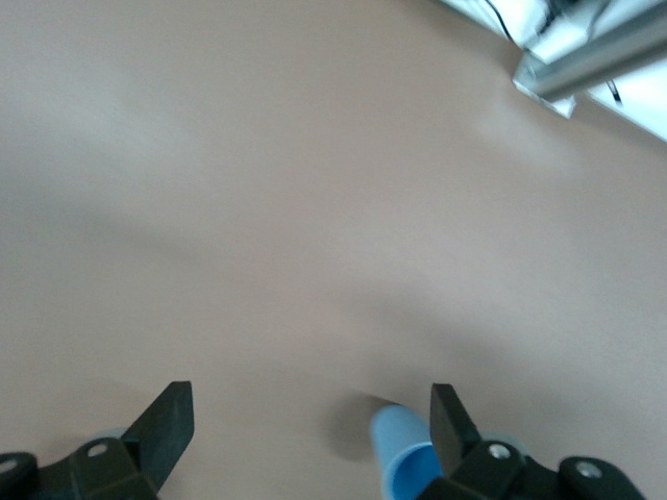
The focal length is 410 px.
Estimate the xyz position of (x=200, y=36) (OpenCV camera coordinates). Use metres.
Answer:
(-0.139, -0.222, 0.408)

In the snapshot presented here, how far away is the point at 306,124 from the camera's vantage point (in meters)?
0.432

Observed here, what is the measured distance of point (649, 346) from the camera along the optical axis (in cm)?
51.4

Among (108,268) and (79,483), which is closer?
(79,483)

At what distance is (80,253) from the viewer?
16.20 inches

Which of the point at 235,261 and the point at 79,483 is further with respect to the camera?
the point at 235,261

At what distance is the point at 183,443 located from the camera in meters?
0.143

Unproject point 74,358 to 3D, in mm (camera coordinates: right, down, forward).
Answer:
(-275, 110, 420)

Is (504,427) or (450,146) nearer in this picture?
(450,146)

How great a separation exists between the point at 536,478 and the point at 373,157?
0.381 m

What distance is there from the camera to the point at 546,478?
0.101 metres

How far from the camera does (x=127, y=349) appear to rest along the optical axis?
1.401 ft

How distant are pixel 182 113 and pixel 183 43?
0.069m

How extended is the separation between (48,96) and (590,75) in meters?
0.509

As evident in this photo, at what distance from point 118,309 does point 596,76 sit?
0.509 meters

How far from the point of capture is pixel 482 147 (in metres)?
0.460

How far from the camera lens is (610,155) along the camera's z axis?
482 millimetres
